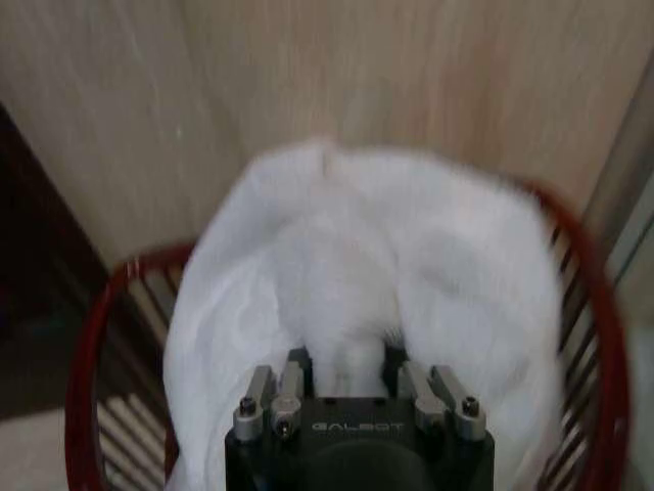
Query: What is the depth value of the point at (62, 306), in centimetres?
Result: 29.0 centimetres
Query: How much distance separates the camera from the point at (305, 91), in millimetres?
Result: 234 millimetres
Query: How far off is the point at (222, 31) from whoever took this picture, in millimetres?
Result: 209 millimetres
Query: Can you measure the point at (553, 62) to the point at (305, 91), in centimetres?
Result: 18.2 centimetres
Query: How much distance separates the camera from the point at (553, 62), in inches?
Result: 9.5 inches
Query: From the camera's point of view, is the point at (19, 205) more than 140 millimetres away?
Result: yes
